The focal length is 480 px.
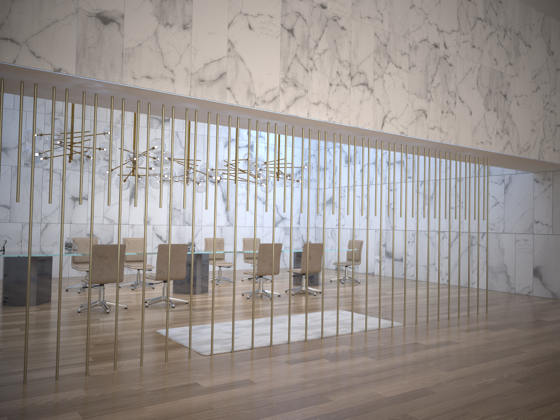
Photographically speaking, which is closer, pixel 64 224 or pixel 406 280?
pixel 64 224

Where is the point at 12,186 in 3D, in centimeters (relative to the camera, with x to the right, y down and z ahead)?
(-589, -51, 1070)

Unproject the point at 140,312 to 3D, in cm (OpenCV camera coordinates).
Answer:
(-204, 150, 711)

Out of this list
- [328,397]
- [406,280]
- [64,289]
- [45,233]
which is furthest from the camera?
[406,280]

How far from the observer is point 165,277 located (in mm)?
7614

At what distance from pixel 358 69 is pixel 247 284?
6225mm

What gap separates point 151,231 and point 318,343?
26.2 feet

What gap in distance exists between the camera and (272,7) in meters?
5.02

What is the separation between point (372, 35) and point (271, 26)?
4.85ft

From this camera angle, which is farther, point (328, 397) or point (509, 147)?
point (509, 147)

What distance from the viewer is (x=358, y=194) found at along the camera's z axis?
46.0 feet

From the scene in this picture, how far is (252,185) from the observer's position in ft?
46.7

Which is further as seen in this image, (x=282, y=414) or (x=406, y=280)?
(x=406, y=280)

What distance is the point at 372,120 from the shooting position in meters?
5.84

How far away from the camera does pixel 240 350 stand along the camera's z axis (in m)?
5.10

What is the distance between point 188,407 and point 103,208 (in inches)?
362

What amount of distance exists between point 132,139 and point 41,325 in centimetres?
695

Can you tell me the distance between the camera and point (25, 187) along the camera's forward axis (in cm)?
1084

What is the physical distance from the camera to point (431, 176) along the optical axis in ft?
39.2

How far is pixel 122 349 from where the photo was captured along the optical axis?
5031mm

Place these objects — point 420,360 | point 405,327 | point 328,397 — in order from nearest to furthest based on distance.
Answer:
point 328,397 < point 420,360 < point 405,327

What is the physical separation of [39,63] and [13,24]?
32cm

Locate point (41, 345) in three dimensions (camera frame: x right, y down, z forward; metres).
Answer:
(-2.52, 1.43, 5.14)
